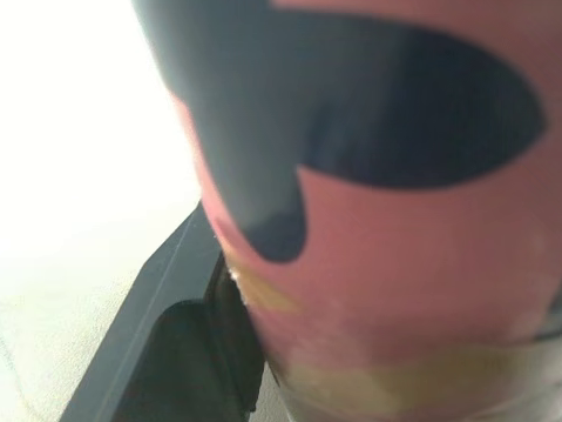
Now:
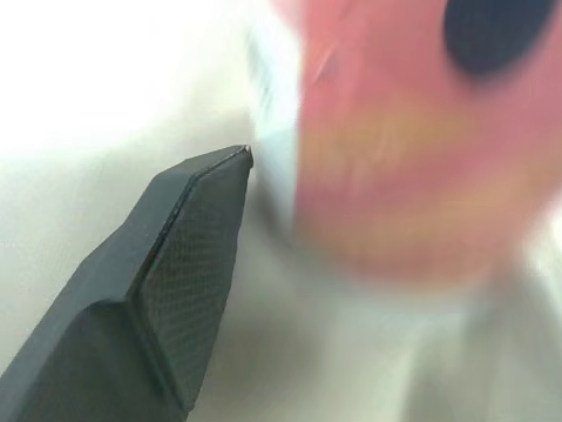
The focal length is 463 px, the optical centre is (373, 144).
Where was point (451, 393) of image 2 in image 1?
out of view
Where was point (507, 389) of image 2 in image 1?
out of view
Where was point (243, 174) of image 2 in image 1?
[240, 405]
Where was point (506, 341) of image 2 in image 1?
out of view
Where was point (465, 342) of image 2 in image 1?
out of view
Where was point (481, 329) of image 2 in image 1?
out of view
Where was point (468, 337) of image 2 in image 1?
out of view
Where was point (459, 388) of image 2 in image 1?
out of view
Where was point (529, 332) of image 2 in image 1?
out of view
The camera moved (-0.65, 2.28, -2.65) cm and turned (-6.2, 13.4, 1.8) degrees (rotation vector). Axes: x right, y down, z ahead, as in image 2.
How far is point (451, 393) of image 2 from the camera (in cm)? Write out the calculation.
In image 1: out of view, so can't triangulate
Depth: about 8.3 cm
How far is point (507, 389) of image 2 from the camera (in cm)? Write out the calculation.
In image 1: out of view, so can't triangulate
Depth: about 8.5 cm
